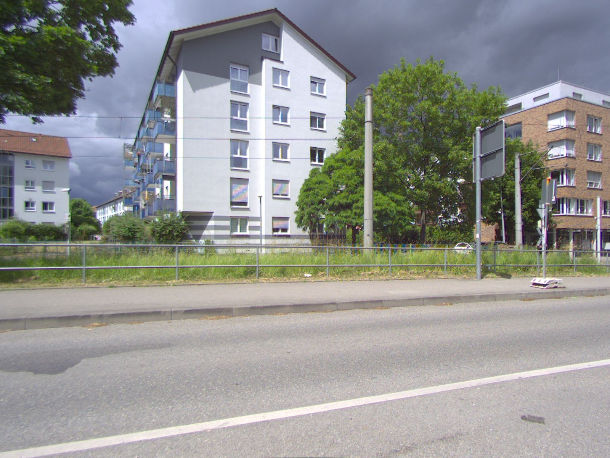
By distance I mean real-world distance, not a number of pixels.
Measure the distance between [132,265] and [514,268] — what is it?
40.3ft

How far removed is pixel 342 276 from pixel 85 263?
661cm

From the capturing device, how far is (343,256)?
11.9 meters

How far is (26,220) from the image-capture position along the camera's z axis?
4645cm

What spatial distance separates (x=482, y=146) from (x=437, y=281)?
14.3ft

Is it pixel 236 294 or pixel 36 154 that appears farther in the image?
pixel 36 154

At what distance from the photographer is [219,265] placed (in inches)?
413

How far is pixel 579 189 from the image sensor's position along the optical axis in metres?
37.7

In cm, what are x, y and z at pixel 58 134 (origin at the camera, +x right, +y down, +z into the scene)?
(-3782, -1399, 5823)

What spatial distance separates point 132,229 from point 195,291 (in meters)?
21.2

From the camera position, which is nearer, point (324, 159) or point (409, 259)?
point (409, 259)

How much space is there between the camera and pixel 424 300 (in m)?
7.87

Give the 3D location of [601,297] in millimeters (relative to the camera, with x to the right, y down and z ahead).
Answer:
(7267, 1601, 9082)

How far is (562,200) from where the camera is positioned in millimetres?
36939

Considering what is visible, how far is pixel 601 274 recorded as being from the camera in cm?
1328

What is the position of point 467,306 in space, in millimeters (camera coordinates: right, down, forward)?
(3291, 1511, 7556)

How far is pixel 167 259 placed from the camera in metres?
10.3

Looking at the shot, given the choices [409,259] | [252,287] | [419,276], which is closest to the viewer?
[252,287]

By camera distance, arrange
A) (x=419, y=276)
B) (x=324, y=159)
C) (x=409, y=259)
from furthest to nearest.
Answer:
(x=324, y=159)
(x=409, y=259)
(x=419, y=276)

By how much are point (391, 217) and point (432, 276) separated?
13474 millimetres

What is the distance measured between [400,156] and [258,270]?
17.7 m

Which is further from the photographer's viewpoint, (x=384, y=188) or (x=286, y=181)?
(x=286, y=181)

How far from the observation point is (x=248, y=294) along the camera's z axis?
7467 millimetres
